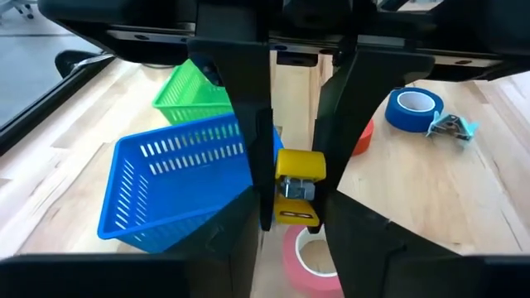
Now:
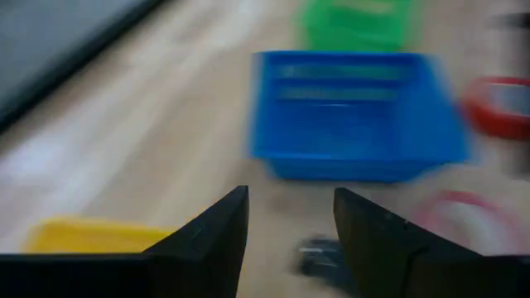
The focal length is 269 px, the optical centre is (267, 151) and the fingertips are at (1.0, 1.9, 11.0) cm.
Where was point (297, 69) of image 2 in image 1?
[154, 147]
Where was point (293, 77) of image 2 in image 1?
[153, 154]
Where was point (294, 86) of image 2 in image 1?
[160, 161]
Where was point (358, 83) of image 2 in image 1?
[213, 144]
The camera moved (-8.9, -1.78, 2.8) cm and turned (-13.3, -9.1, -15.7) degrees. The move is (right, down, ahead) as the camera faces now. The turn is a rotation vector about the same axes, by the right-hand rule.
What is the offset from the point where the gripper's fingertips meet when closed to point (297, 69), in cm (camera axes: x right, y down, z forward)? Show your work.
In image 1: (154, 147)
Lens distortion: small
With the camera's turn undone = (154, 147) rotated by (13.3, 9.1, 15.7) degrees = (211, 61)
Disparity in x = 211 - 297 = -86 px
Pixels from centre = 211 - 267 = -56 px
Depth = (focal length * move right - pixels from centre * move ahead) / disparity = (269 * (-8.9) - (-56) * 2.8) / (-86) = (-2394.1 - (-156.8)) / (-86) = -2237.3 / (-86) = 26.0 cm
Right of the camera = (x - centre x) * depth / focal length = (297 - 267) * 26.0 / 269 = 2.9 cm
Down from the camera = (y - centre y) * depth / focal length = (69 - 151) * 26.0 / 269 = -7.9 cm
Offset = (right, down, depth) - fingertips = (2.9, -7.9, 26.0) - (1.0, 1.9, 11.0) = (1.9, -9.8, 15.0) cm
Between the fingers? no
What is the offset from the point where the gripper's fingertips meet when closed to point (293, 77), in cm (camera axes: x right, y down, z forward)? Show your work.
In image 1: (153, 154)
Lens distortion: small
With the camera's turn undone = (153, 154) rotated by (13.3, 9.1, 15.7) degrees = (209, 68)
Disparity in x = 209 - 293 = -84 px
Pixels from centre = 209 - 267 = -58 px
Depth = (focal length * move right - pixels from centre * move ahead) / disparity = (269 * (-8.9) - (-58) * 2.8) / (-84) = (-2394.1 - (-162.4)) / (-84) = -2231.7 / (-84) = 26.6 cm
Right of the camera = (x - centre x) * depth / focal length = (293 - 267) * 26.6 / 269 = 2.6 cm
Down from the camera = (y - centre y) * depth / focal length = (77 - 151) * 26.6 / 269 = -7.3 cm
Offset = (right, down, depth) - fingertips = (2.6, -7.3, 26.6) - (1.0, 1.9, 11.0) = (1.6, -9.2, 15.6) cm
Between the fingers? no
